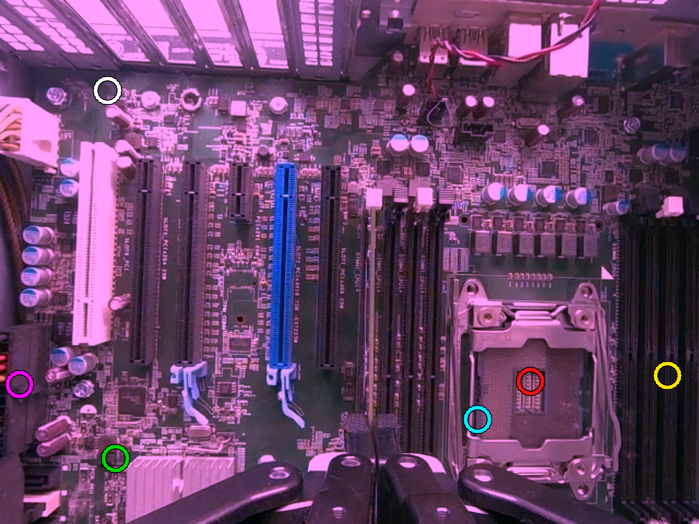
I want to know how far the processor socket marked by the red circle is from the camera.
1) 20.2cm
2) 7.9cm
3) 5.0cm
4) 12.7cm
1
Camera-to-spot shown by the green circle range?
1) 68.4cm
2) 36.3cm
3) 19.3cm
3
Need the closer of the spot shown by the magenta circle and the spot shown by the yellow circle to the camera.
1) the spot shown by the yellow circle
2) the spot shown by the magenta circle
2
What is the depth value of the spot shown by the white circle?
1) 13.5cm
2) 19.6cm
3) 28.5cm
2
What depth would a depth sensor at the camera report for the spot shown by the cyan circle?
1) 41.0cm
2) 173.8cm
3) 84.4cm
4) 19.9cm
4
